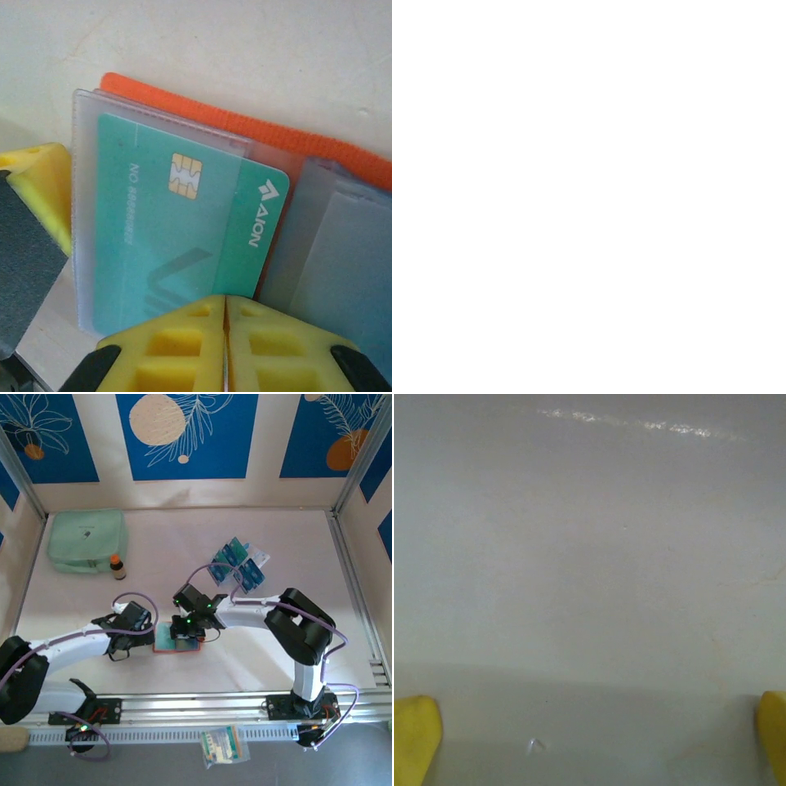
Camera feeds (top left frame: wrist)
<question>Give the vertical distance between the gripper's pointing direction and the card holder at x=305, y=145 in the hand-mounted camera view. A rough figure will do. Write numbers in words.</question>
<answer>Up: five centimetres.</answer>
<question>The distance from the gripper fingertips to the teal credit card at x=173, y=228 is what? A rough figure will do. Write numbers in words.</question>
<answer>Three centimetres.</answer>
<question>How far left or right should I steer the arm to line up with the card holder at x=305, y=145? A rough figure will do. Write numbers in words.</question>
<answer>Right: two centimetres.</answer>
